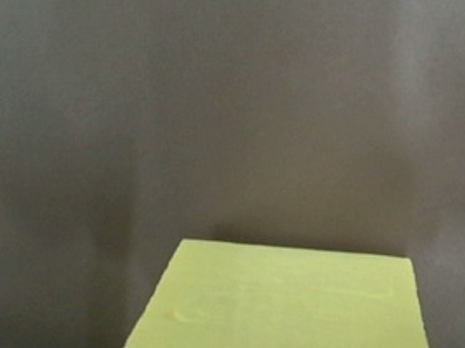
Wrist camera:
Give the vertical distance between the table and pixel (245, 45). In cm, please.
0.0
